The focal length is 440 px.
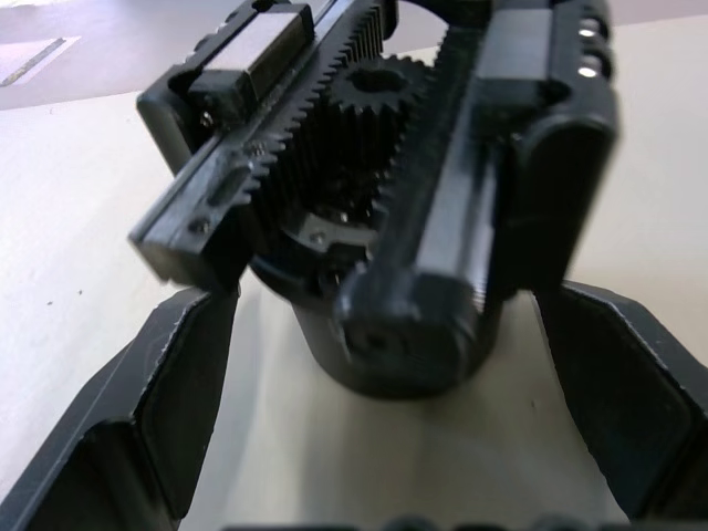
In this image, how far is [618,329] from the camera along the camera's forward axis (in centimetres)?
6.9

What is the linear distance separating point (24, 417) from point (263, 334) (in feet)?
0.201

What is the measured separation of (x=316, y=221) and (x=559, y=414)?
6.4 cm

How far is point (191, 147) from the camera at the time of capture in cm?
6.5

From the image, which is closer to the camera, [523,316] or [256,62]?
[256,62]

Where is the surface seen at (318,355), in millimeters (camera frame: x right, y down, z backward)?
(-8, 20, -95)

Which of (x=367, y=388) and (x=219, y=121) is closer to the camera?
(x=219, y=121)

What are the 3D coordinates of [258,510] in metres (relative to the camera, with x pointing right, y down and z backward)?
(-0.019, 0.048, -0.085)

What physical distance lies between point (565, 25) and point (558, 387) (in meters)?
0.069

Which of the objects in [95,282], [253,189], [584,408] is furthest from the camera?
[95,282]

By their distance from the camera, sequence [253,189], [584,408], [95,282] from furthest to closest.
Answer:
[95,282] > [584,408] > [253,189]

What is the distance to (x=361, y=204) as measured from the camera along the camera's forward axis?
69 millimetres

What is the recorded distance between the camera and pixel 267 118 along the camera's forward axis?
0.064m

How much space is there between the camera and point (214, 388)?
0.082 metres

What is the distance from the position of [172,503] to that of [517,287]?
6.2cm

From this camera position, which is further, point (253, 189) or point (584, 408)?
point (584, 408)

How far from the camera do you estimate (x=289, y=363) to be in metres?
0.105

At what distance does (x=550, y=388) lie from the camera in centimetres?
9.2

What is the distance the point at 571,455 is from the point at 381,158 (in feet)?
0.222

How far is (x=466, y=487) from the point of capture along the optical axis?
82 mm

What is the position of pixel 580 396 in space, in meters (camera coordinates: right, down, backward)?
(0.041, 0.024, -0.078)

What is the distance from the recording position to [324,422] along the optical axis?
0.095 m

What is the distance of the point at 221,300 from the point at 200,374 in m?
0.014
